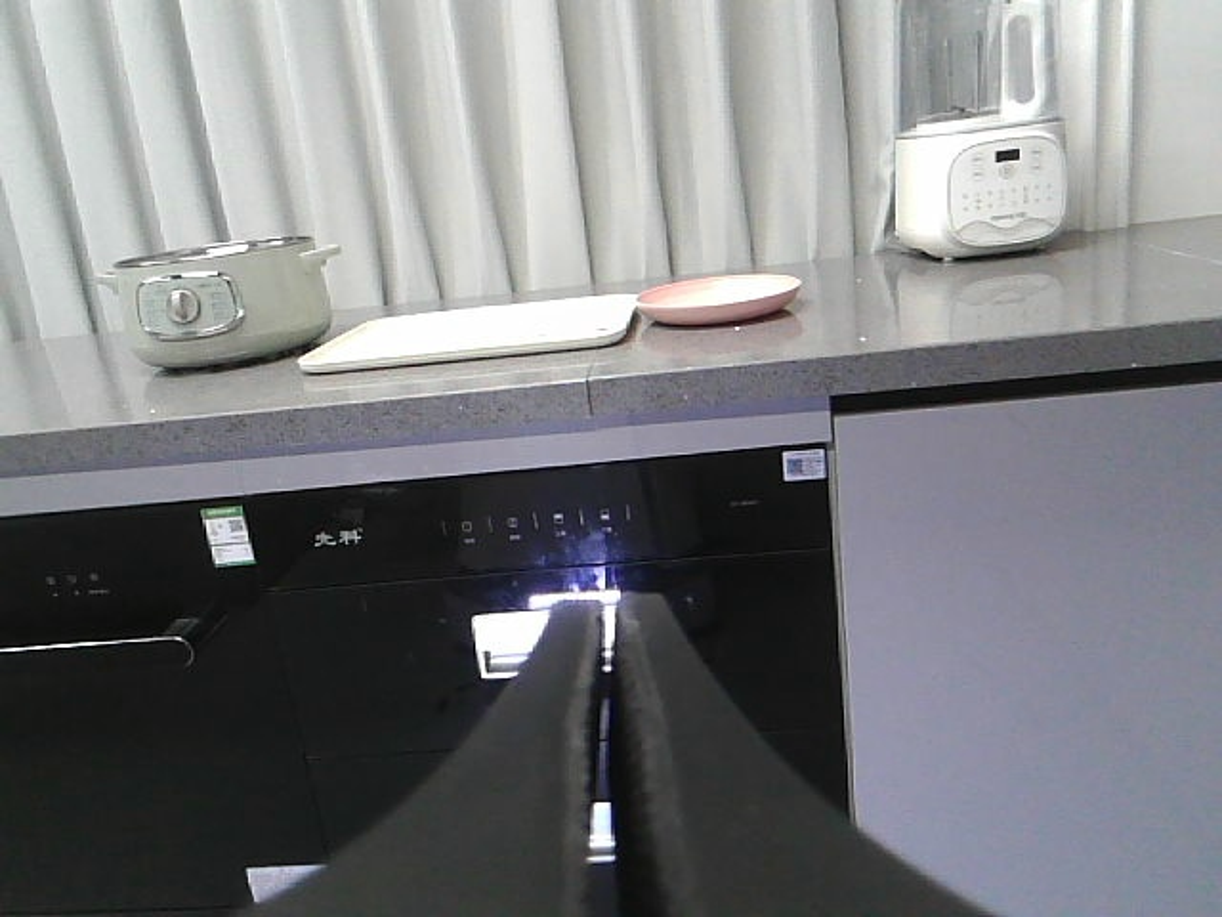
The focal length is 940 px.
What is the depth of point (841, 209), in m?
1.451
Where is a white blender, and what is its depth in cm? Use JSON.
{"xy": [982, 128], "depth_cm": 121.7}
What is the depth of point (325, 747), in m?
1.058
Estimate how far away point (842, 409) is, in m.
0.899
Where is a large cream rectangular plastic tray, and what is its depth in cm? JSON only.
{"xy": [566, 333], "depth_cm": 109.8}
